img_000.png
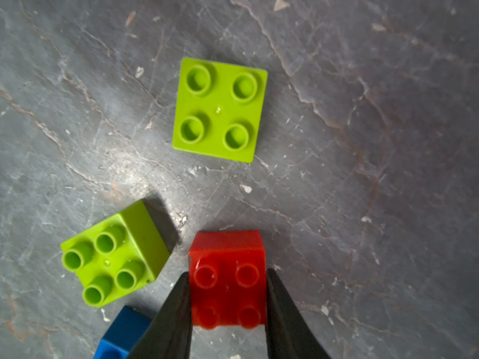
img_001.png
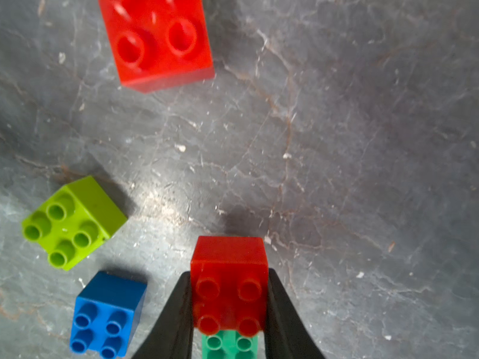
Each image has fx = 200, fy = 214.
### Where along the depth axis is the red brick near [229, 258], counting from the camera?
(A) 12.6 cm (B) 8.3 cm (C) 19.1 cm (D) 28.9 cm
B

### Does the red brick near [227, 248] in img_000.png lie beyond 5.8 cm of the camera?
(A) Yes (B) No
A

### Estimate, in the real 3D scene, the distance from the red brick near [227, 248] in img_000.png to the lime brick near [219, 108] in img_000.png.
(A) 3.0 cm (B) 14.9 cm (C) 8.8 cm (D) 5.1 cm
D

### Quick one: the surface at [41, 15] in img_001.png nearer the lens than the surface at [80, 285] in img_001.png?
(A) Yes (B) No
A

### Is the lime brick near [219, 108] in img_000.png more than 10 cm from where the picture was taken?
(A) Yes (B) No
B

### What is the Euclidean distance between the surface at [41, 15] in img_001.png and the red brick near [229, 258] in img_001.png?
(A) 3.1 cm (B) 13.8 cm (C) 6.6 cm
B

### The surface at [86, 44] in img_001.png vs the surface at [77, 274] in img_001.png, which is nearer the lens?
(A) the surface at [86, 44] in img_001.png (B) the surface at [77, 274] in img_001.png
A

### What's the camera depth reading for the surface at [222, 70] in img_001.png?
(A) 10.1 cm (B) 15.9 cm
A

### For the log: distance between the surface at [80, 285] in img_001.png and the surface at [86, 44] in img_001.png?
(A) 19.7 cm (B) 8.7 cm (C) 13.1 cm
C

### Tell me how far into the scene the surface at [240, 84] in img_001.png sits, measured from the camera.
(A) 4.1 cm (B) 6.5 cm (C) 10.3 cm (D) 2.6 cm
C

